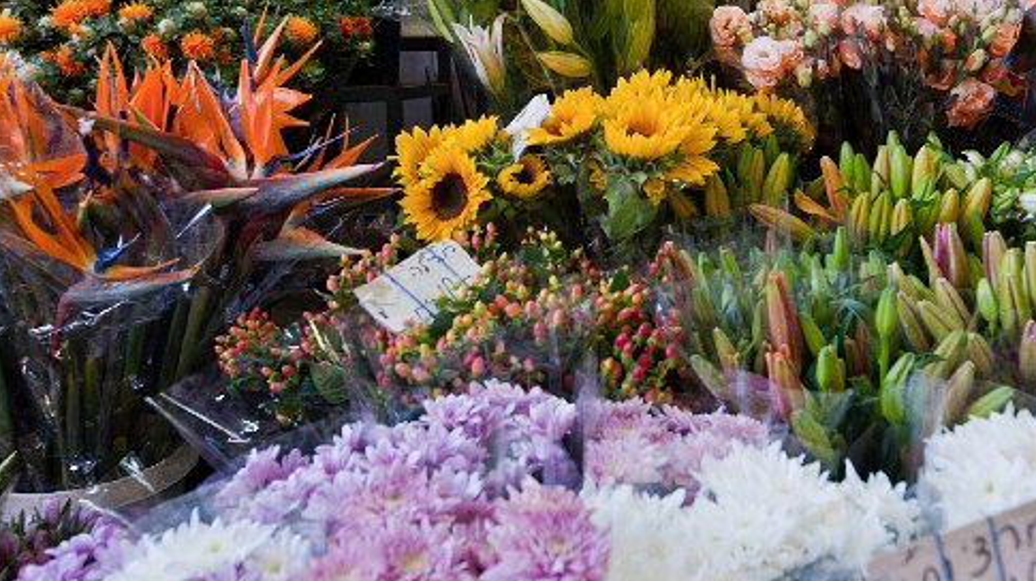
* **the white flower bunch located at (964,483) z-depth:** 0.948 m.
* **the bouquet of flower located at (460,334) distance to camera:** 1.274 m.
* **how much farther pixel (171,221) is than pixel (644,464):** 0.253 m.
